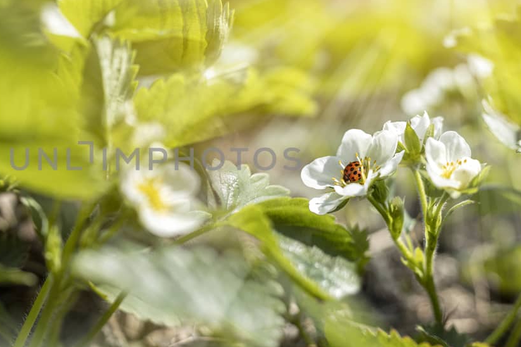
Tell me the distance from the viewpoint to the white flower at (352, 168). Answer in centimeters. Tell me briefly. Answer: The white flower at (352, 168) sits about 19.6 centimeters away.
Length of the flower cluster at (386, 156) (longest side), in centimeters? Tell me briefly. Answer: It's about 4.2 centimeters long.
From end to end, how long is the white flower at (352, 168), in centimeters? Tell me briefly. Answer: Around 2.7 centimeters long.
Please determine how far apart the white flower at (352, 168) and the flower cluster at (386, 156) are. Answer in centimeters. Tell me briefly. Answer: About 0.9 centimeters.
